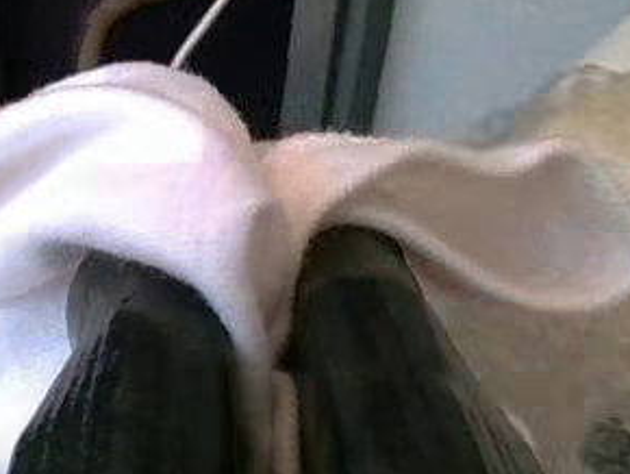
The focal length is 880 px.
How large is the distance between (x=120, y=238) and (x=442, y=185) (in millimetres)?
33

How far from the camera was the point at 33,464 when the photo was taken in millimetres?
61

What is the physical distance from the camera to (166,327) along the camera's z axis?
69 mm

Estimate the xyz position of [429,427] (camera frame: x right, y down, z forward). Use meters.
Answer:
(0.008, 0.014, 0.066)

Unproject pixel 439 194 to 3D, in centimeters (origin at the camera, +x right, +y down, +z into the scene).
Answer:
(1.2, -0.4, 8.9)

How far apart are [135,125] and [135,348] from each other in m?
0.025

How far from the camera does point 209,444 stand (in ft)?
0.209

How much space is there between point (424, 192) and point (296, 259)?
0.017 m

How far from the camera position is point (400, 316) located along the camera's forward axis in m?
0.073

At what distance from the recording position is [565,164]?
3.89 inches

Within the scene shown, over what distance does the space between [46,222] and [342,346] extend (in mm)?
32

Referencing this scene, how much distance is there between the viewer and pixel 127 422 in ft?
0.203

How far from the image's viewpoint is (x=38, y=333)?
9.2 cm

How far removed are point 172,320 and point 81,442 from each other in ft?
0.042

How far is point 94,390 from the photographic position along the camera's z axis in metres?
0.064

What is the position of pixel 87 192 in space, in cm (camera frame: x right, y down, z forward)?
(-2.1, -0.4, 8.0)

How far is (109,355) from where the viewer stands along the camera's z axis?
67 mm

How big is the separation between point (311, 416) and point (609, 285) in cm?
5.2
